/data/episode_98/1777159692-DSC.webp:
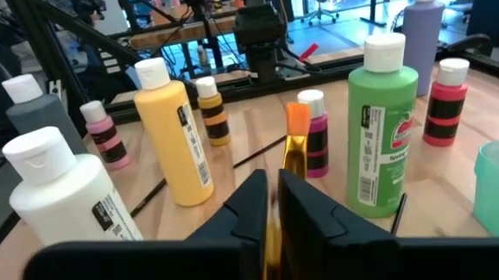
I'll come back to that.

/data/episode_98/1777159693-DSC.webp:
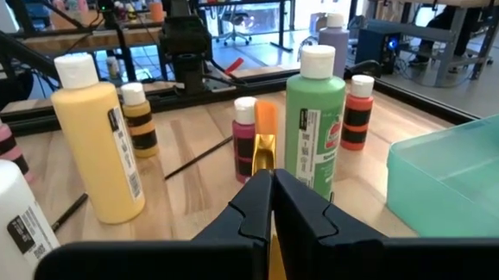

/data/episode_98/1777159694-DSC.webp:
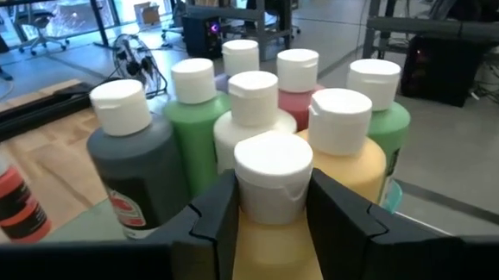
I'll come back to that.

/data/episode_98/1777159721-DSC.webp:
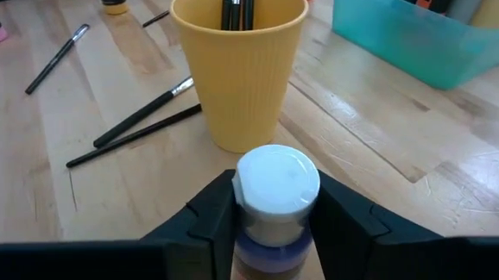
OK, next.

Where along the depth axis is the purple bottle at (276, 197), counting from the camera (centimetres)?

Depth: 8.6 cm.

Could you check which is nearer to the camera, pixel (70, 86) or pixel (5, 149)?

Pixel (5, 149), by the look of it.

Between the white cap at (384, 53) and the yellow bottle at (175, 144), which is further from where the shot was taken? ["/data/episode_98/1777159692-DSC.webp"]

It would be the yellow bottle.

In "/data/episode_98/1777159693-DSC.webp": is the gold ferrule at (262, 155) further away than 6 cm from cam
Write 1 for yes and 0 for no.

1

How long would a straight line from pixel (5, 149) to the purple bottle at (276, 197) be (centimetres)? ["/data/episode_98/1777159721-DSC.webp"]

About 25.4 cm, straight-line.

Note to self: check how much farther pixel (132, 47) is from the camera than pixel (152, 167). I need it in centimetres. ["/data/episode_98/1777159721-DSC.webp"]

That's about 12.0 cm.

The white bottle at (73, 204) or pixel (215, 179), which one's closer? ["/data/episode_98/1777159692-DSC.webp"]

The white bottle at (73, 204) is closer to the camera.

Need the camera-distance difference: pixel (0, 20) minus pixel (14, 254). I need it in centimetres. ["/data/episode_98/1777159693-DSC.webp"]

Estimated 120.4 cm.

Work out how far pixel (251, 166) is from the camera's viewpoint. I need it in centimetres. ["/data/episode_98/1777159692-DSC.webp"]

That's 36.4 cm.

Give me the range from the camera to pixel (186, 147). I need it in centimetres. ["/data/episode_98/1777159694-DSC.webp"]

The depth is 18.0 cm.

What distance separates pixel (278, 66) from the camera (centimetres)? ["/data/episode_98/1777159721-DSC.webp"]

16.8 cm from the camera.

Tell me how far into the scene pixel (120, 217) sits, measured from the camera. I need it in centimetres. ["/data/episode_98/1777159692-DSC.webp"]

About 18.1 cm.

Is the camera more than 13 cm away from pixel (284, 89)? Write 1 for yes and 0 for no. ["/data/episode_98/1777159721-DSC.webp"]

1

